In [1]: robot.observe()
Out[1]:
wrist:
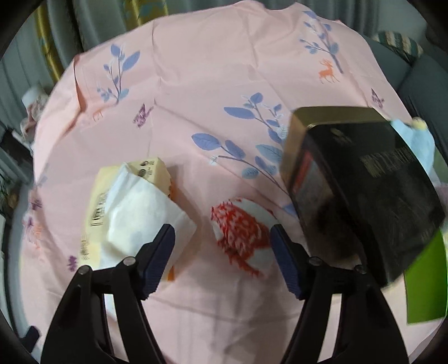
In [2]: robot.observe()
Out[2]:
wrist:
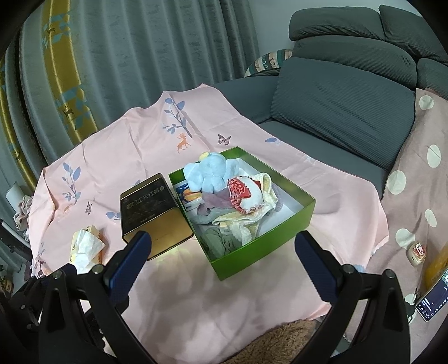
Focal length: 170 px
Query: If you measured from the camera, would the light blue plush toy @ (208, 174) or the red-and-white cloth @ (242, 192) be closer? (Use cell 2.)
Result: I'd say the red-and-white cloth.
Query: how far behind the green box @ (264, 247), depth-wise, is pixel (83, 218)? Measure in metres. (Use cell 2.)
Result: Around 0.198 m, I think.
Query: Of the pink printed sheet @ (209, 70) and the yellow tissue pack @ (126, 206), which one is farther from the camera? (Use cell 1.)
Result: The pink printed sheet, by depth.
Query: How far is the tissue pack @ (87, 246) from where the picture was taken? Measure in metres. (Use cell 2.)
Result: 0.297 m, roughly.
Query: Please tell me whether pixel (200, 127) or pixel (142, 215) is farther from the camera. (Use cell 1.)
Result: Farther: pixel (200, 127)
